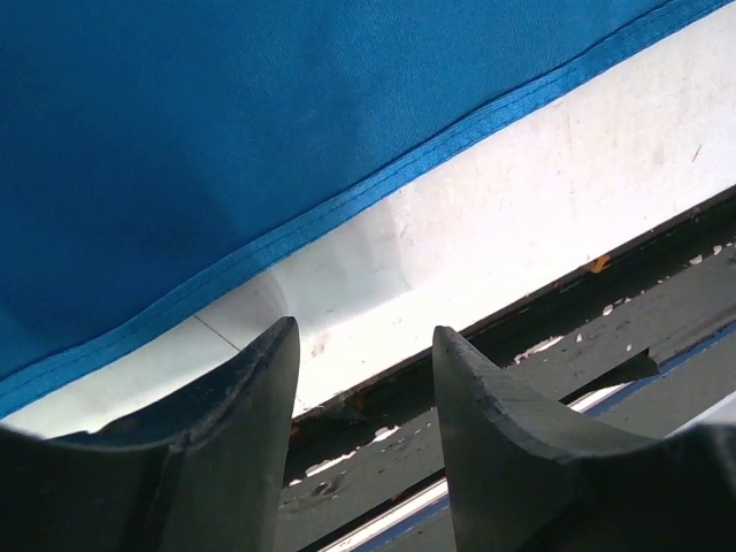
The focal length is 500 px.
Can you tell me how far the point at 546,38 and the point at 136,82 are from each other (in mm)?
115

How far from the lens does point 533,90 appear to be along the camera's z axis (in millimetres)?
151

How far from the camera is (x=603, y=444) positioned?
6.3 centimetres

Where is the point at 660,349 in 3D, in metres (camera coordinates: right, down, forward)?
(0.149, 0.037, 0.249)

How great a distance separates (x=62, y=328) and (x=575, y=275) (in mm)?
186

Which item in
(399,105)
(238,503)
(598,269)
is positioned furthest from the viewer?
(598,269)

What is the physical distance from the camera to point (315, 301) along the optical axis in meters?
0.15

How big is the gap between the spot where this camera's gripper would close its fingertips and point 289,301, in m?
0.03

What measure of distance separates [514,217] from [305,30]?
9.5 cm

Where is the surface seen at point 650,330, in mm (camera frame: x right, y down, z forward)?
(136, 26, 237)

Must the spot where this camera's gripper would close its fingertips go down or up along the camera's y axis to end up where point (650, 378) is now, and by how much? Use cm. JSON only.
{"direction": "down", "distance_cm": 3.5}

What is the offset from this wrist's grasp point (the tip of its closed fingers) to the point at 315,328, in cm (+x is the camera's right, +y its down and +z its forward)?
(-1.5, -0.2, 1.0)

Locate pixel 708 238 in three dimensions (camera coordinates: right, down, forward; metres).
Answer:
(0.160, -0.018, 0.230)

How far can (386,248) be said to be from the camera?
0.16 metres

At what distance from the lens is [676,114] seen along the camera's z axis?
0.604 feet

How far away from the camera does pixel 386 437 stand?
0.19 metres

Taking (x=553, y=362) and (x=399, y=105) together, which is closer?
(x=399, y=105)

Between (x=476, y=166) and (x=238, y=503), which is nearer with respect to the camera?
(x=238, y=503)

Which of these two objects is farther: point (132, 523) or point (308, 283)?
point (308, 283)

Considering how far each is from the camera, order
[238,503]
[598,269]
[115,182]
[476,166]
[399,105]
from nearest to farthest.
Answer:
[238,503], [115,182], [399,105], [476,166], [598,269]

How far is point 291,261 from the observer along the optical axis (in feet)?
0.48

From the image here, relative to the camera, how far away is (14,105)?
0.10m

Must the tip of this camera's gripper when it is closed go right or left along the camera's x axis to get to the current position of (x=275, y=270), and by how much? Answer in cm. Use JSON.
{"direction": "left", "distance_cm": 2.5}

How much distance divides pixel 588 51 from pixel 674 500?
0.15m

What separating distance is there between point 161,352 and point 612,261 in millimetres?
182

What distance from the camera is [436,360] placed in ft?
0.46

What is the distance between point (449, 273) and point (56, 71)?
12.4 centimetres
